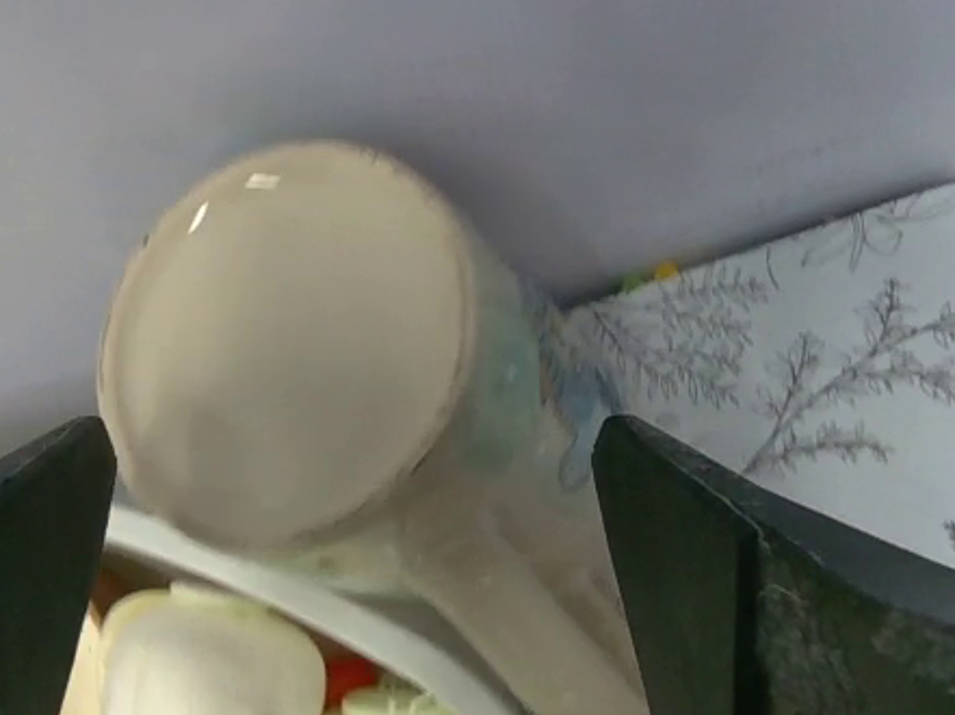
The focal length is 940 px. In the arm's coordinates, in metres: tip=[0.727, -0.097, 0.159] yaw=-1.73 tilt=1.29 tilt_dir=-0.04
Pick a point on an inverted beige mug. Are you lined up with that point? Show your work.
Inverted beige mug: pixel (289, 345)
Going straight down, the gripper lands at: (352, 437)
Error right in the picture ≈ -0.011 m
Error up in the picture ≈ 0.016 m
Picture right, in the arm's axes = (cos(yaw), sin(yaw)) = (cos(-1.73), sin(-1.73)) = (-0.159, -0.987)
Picture up, in the arm's axes = (-sin(yaw), cos(yaw)) = (0.987, -0.159)
Move = error right × picture right + error up × picture up = -0.011 × (-0.159, -0.987) + 0.016 × (0.987, -0.159) = (0.018, 0.008) m
New position = tip + move = (0.727, -0.097) + (0.018, 0.008) = (0.745, -0.089) m
Distance to move = √(0.018² + 0.008²) = 0.01970 m
Lined up (within 0.02 m)? 0.01970 < 0.02, so yes
